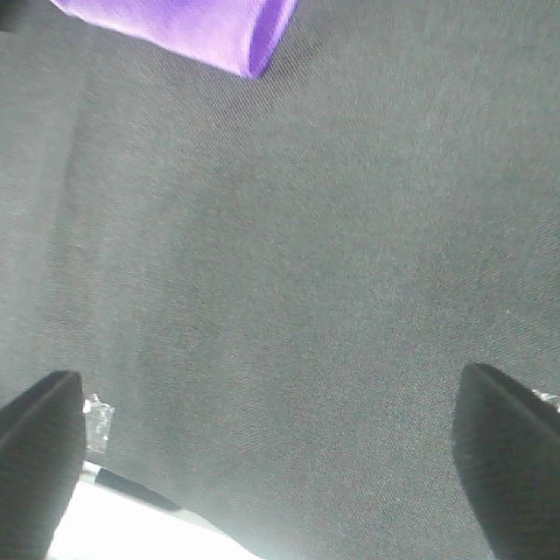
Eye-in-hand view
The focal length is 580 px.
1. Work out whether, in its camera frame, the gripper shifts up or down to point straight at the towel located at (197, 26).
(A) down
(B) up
B
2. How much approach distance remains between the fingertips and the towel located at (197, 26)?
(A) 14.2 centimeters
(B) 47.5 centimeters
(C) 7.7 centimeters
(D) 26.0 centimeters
D
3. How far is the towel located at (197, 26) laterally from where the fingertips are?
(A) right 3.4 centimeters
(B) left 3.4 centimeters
B
